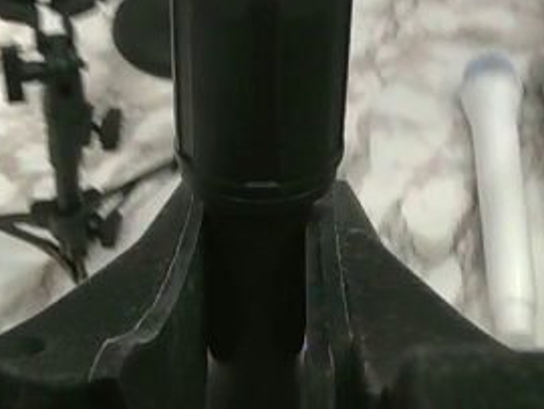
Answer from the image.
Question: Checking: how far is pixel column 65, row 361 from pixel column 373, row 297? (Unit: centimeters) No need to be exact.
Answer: 4 centimeters.

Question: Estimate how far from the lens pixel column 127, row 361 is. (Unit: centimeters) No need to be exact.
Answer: 7 centimeters.

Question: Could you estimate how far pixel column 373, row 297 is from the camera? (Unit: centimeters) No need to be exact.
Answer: 9 centimeters.

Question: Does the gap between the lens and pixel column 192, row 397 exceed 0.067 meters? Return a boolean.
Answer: True

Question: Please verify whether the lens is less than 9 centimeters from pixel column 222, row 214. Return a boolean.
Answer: False

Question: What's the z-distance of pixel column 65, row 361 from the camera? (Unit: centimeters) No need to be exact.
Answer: 7 centimeters.

